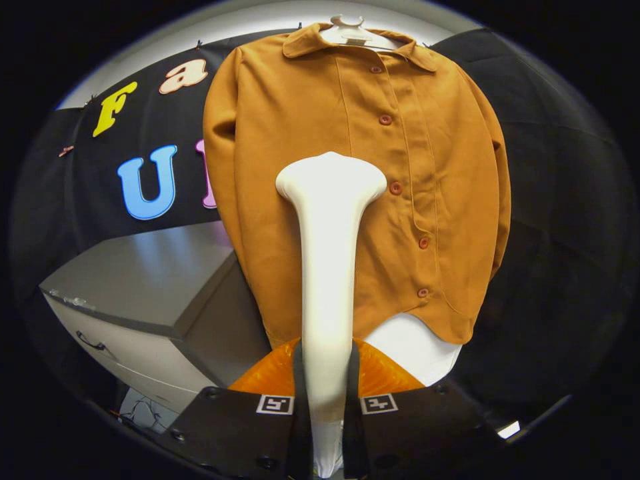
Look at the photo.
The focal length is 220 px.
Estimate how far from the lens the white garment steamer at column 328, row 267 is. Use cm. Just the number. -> 13.2
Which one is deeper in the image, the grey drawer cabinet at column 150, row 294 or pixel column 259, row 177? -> pixel column 259, row 177
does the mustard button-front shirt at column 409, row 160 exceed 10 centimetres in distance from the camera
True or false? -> true
